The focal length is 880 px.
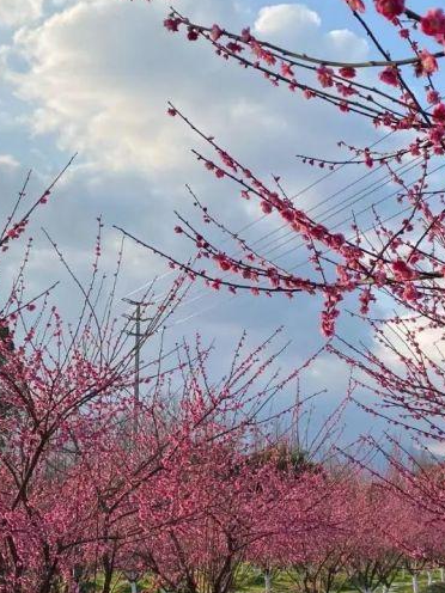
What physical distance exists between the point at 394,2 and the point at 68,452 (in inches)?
237

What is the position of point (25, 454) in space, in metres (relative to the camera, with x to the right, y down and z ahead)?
(-1.48, 1.20, 6.66)

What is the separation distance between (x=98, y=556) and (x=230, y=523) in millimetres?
3812

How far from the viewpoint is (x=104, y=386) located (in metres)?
6.74

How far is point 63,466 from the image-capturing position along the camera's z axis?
31.7 ft

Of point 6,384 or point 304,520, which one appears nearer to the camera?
point 6,384

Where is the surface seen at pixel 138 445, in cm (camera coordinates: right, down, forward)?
(-98, 175, 1026)

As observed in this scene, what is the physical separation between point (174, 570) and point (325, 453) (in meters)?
6.38

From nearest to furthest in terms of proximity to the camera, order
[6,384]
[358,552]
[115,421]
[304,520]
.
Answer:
[6,384] < [115,421] < [304,520] < [358,552]

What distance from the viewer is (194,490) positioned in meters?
9.21

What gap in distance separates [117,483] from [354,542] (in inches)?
394

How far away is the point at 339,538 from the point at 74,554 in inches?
380

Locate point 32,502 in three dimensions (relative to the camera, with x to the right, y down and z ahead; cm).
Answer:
(-153, 167, 710)

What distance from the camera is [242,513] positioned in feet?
35.2

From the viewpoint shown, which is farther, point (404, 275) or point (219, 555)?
point (219, 555)

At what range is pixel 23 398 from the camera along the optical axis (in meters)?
6.56

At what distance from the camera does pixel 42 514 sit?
664cm

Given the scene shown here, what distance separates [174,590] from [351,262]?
8.30 meters

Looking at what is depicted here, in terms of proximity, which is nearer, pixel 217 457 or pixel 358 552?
pixel 217 457

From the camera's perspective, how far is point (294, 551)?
15.1m

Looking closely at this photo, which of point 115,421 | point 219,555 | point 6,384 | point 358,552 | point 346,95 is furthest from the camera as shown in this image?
point 358,552

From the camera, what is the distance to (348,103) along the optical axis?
10.7 ft

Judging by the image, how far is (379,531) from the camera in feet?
59.2
